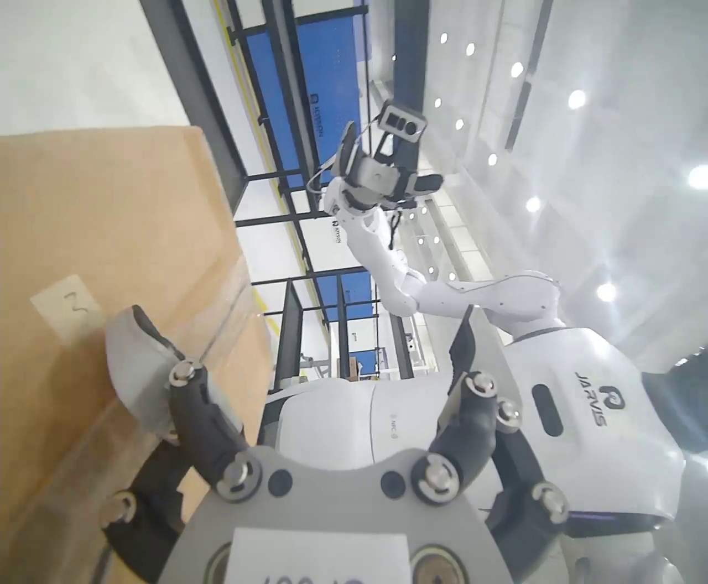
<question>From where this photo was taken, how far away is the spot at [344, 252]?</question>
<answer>394.9cm.</answer>
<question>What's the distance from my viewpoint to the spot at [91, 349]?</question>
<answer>9.1cm.</answer>
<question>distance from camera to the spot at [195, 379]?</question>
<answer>7.7cm.</answer>
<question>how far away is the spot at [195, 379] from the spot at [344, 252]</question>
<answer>393.4cm.</answer>
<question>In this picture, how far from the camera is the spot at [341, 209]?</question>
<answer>47.6cm.</answer>
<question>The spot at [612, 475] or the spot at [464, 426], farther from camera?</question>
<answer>The spot at [612, 475].</answer>
